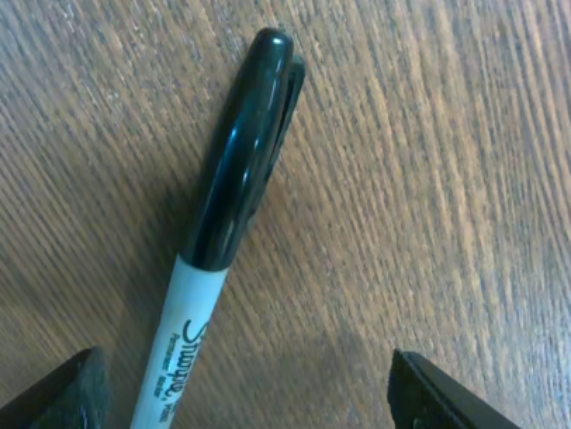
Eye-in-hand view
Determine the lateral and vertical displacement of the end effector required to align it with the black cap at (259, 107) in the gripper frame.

It's 2 millimetres right and 51 millimetres up in the gripper's frame.

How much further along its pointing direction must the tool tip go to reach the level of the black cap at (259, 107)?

20 millimetres from the fingertips.

